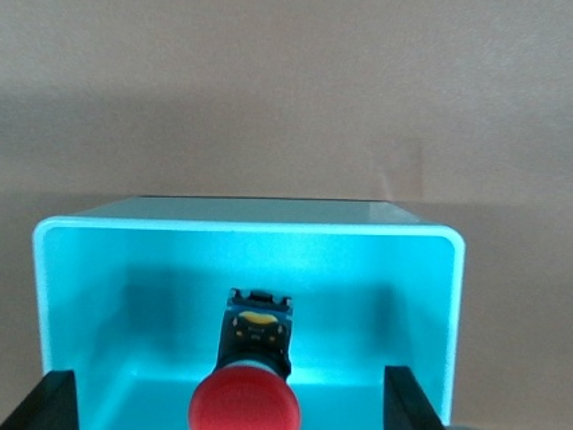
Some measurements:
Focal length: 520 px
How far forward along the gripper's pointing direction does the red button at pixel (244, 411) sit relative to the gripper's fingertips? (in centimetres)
0.8 cm along the approach axis.

